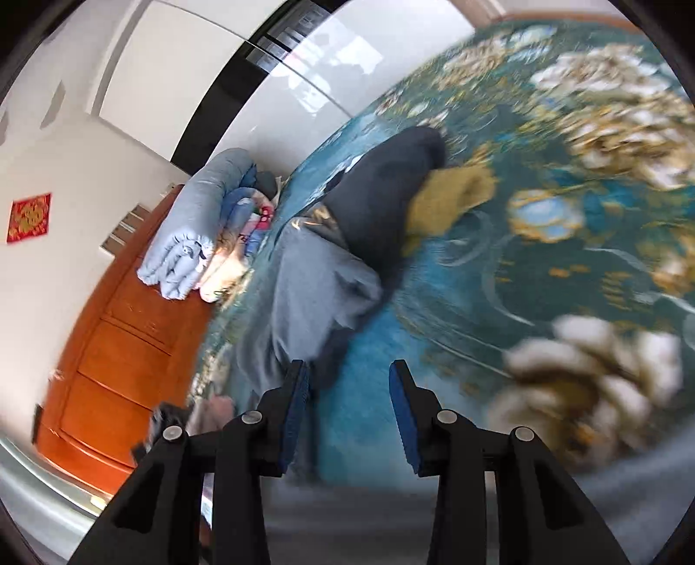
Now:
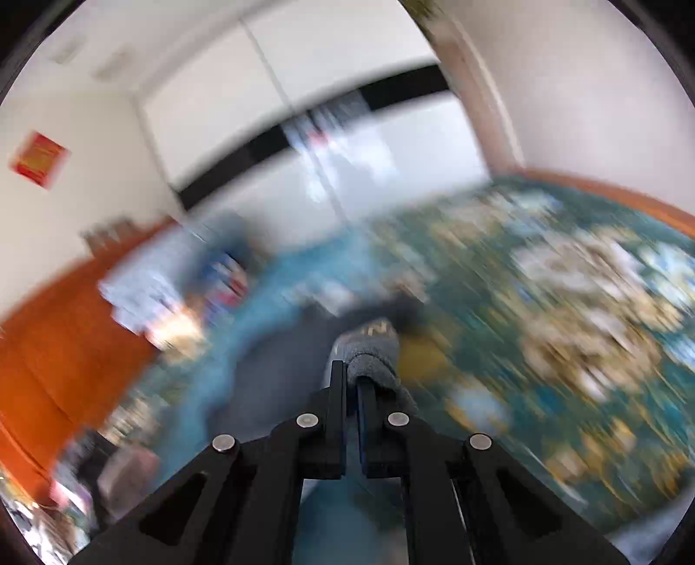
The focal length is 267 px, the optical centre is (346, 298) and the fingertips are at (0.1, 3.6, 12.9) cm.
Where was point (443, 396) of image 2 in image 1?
[506, 217]
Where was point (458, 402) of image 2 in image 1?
[523, 219]
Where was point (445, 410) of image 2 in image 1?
[513, 231]
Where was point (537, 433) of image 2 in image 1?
[626, 236]
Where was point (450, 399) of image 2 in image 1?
[514, 217]
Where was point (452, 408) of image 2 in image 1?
[519, 227]
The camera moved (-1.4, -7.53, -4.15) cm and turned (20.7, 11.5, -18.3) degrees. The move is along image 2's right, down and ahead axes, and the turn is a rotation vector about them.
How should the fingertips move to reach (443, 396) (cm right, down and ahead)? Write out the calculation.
Same point in image 1: (506, 217)
Lens distortion: too large to triangulate
Estimated depth ≈ 31.4 cm
Right of the camera ≈ 12.7 cm
Down from the camera ≈ 12.7 cm
Offset = (right, down, depth) - fingertips = (12.7, 12.7, 31.4) - (0.1, 3.6, 12.9) = (12.6, 9.1, 18.5) cm
Is that point where the fingertips would close? no
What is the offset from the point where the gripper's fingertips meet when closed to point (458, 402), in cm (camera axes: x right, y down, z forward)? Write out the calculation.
Same point in image 1: (523, 219)
Lens distortion: too large to triangulate
Estimated depth ≈ 29.3 cm
Right of the camera ≈ 14.0 cm
Down from the camera ≈ 13.0 cm
Offset = (right, down, depth) - fingertips = (14.0, 13.0, 29.3) - (0.1, 3.6, 12.9) = (13.9, 9.4, 16.4) cm
Is that point where the fingertips would close? no
